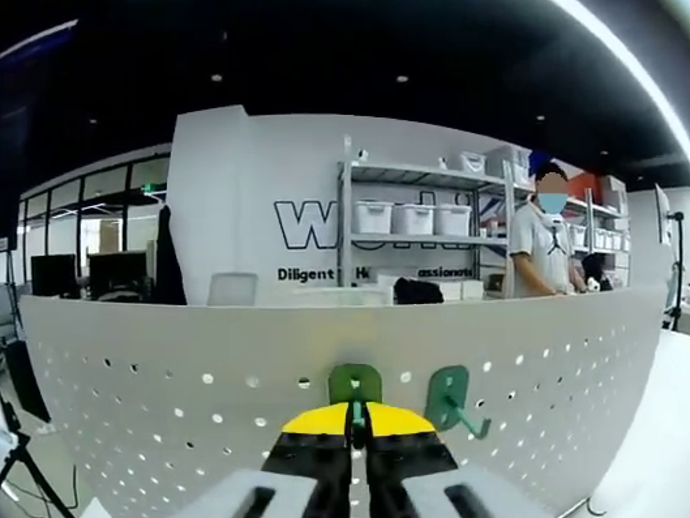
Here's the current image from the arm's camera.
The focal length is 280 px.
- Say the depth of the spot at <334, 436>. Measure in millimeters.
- 75 mm from the camera.
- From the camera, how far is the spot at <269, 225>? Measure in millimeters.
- I'd estimate 2548 mm.
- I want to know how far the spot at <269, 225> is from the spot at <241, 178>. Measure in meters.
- It comes to 0.551 m.
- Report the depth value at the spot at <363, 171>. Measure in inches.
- I'd say 87.9 in.
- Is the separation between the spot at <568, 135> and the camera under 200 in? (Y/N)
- Y
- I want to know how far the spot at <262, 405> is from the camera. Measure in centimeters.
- That's 12.4 cm.
